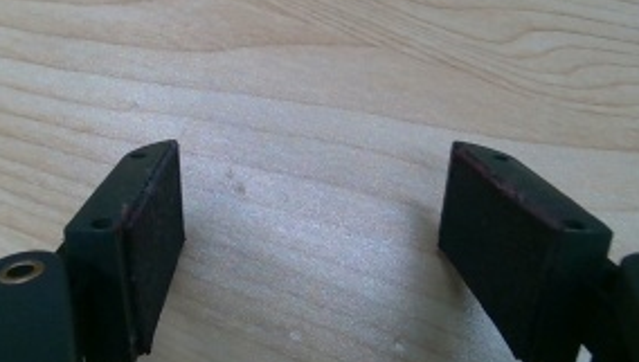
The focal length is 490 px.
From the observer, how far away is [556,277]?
2.86 inches

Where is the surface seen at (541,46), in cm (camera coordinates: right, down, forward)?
(6.6, -4.0, 15.0)

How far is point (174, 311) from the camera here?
10.7cm

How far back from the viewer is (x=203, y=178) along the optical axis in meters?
0.121

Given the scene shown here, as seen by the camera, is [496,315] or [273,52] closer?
[496,315]

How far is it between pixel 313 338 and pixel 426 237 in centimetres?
3.6

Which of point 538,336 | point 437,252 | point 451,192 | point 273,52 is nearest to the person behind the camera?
point 538,336

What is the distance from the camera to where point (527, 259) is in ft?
0.250

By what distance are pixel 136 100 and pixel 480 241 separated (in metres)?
0.094

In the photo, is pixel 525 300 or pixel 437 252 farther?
pixel 437 252

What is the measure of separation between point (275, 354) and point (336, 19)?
97 millimetres

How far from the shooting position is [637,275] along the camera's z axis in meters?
0.068

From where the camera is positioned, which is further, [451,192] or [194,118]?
[194,118]

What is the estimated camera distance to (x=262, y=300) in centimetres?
11.0

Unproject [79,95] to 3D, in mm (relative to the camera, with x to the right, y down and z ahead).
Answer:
(-66, -23, 128)

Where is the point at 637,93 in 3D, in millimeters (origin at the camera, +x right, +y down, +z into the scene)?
(90, -25, 146)

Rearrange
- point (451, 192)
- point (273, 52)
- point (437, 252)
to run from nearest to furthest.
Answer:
1. point (451, 192)
2. point (437, 252)
3. point (273, 52)

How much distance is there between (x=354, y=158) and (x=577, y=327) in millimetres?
65

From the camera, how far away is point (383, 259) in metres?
0.117

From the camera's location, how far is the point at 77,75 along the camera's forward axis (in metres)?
0.131

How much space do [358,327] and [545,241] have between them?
0.163 feet

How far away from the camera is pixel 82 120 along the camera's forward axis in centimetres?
12.5

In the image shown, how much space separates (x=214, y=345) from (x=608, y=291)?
0.240 ft
